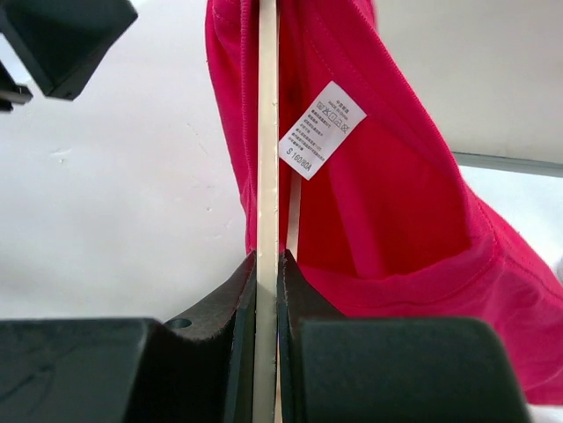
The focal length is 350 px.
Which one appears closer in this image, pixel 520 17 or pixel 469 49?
pixel 520 17

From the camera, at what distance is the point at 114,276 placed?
2.288 feet

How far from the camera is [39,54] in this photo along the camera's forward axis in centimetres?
20.4

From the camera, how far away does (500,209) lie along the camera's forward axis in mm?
611

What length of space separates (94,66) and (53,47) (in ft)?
0.075

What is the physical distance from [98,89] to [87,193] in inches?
7.35

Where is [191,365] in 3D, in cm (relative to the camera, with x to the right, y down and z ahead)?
(-1.1, 1.9, 4.3)

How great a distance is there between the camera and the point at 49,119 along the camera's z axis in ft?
1.897

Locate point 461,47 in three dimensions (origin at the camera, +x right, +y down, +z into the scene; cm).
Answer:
(32.2, -30.1, 62.1)

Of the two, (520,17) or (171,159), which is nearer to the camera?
(520,17)

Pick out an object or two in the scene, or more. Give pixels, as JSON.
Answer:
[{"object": "t-shirt", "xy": [378, 203]}]

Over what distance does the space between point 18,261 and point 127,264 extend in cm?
18.2

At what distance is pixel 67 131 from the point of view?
59.7cm

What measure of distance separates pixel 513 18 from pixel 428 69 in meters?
0.175

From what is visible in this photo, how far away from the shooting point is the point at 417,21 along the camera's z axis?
0.649 metres

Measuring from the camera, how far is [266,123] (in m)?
0.124

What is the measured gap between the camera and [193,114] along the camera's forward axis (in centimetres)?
70.1

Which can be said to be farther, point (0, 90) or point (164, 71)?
point (164, 71)
